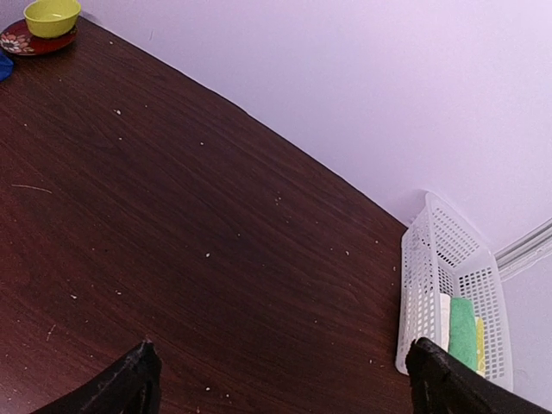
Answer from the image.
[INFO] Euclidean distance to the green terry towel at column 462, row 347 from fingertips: 43.2cm
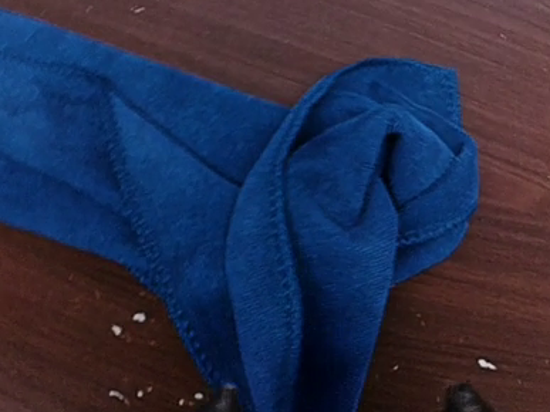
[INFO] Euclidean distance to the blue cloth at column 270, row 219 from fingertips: 7.4cm
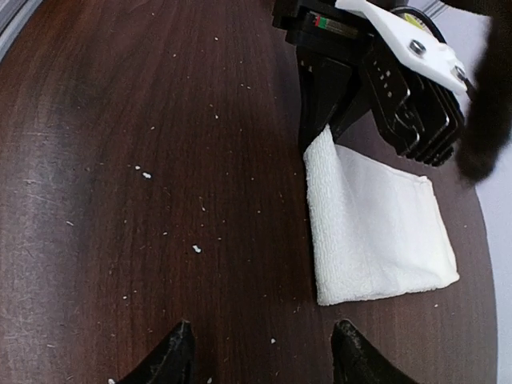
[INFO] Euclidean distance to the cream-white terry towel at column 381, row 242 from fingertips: 15.9cm
